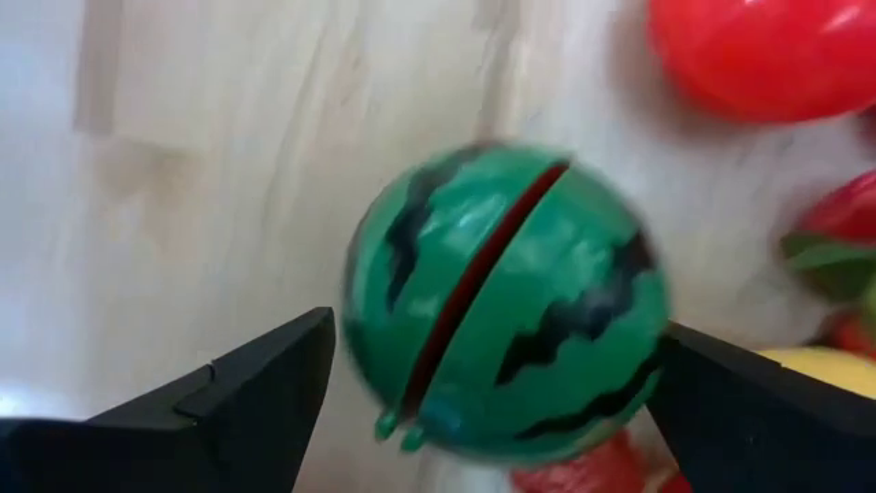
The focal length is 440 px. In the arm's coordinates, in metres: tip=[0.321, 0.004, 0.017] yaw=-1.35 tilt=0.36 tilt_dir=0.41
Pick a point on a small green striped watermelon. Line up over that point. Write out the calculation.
Small green striped watermelon: at (507, 301)
Where the gripper would land: (482, 328)
Gap right in the image ≈ 0.003 m
Gap up in the image ≈ 0.012 m
Image right, in the arm's axes = (cos(yaw), sin(yaw)) = (cos(-1.35), sin(-1.35)) = (0.219, -0.976)
Image up, in the arm's axes = (-sin(yaw), cos(yaw)) = (0.976, 0.219)
Move = gap right · image right + gap up · image up = 0.003 · (0.219, -0.976) + 0.012 · (0.976, 0.219) = (0.012, 0.000) m
Goal = tip + move = (0.321, 0.004) + (0.012, 0.000) = (0.333, 0.004) m
Distance to move = √(0.012² + 0.000²) = 0.012 m
Lined up already (within 0.02 m)? 0.012 < 0.02, so yes
